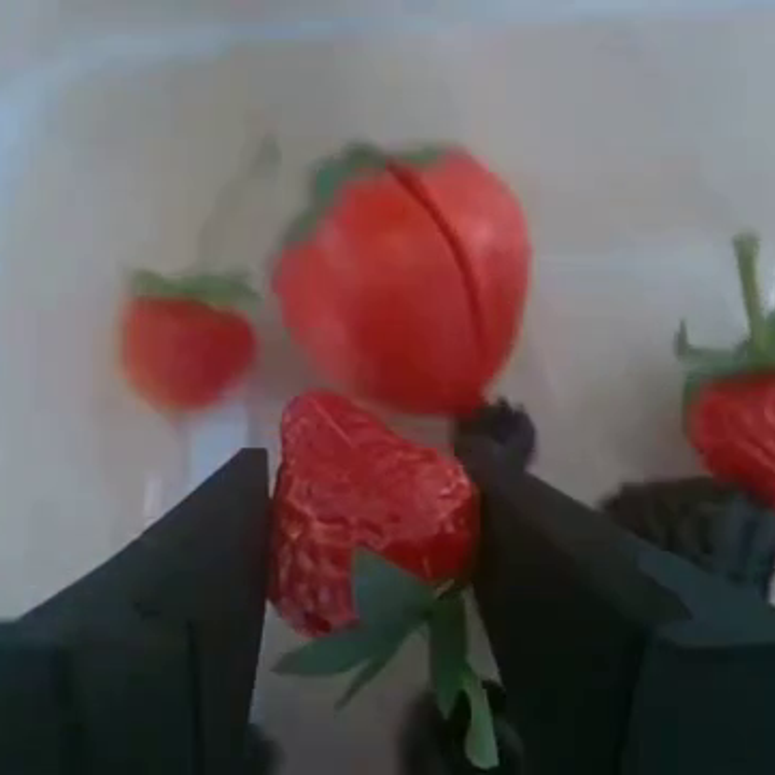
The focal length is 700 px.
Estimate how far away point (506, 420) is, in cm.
13.1
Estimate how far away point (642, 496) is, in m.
0.12
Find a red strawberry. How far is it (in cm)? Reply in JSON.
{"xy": [373, 491], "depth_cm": 9.4}
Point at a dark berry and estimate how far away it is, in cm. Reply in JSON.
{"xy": [694, 515], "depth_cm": 11.3}
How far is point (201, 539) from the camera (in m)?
0.08
